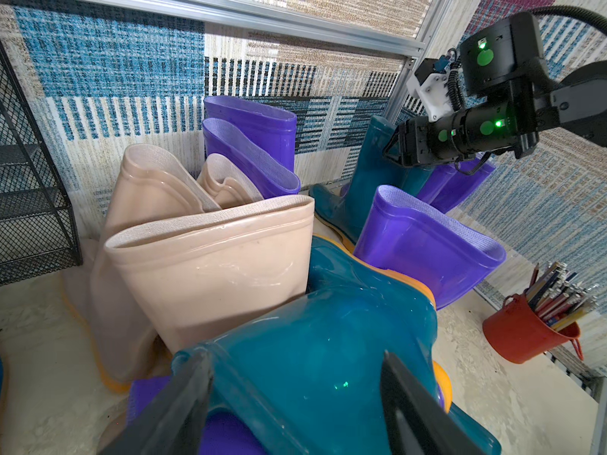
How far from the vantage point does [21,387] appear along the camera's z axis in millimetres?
313

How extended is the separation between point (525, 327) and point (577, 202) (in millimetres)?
274

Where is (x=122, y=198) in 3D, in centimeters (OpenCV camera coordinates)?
(-18.5, -2.7, 25.3)

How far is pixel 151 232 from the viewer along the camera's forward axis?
0.20 meters

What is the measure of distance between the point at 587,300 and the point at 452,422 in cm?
57.0

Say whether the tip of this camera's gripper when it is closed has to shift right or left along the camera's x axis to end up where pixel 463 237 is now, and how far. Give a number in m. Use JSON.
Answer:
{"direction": "right", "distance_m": 0.189}

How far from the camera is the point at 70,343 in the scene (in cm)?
35.7

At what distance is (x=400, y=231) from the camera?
33.3 centimetres

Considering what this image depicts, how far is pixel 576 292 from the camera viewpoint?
433 mm

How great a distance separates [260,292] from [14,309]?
0.42m

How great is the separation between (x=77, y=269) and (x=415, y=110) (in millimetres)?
845

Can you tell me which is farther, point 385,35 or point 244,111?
point 385,35

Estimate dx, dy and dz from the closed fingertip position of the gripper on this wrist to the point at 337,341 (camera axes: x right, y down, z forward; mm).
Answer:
(28, 34, 103)

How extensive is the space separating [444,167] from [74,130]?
59.0 centimetres

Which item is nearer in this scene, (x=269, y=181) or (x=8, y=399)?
(x=269, y=181)

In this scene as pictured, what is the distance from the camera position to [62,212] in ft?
1.29

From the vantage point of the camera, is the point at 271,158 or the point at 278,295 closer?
the point at 278,295

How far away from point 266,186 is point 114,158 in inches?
12.18

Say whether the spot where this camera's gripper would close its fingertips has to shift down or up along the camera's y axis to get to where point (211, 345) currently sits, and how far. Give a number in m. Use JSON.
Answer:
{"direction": "down", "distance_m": 0.023}

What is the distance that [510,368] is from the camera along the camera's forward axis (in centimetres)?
53.1

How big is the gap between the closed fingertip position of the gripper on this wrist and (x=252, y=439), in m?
0.07

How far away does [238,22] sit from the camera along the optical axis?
1.214 feet

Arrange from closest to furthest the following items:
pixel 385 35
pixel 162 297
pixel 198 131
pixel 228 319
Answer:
pixel 162 297 < pixel 228 319 < pixel 198 131 < pixel 385 35

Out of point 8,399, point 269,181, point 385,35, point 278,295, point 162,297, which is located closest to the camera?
point 162,297

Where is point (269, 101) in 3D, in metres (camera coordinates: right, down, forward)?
(-0.072, -0.250, 0.531)

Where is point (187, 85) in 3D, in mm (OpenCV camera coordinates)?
(-194, -222, 415)

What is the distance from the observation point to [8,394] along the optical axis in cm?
30.7
